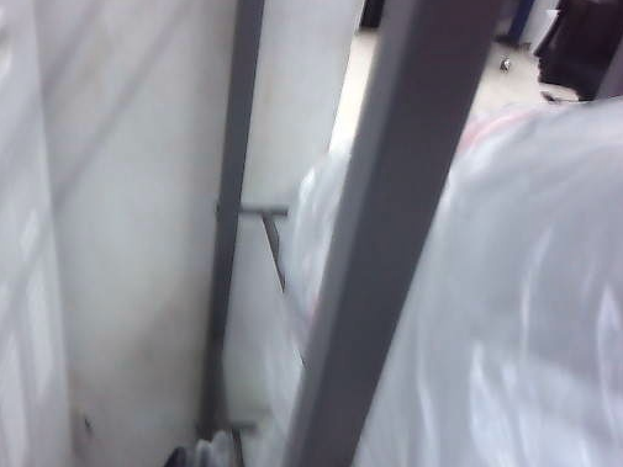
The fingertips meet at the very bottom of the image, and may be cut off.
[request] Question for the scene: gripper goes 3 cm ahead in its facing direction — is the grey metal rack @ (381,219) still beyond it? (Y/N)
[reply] Y.
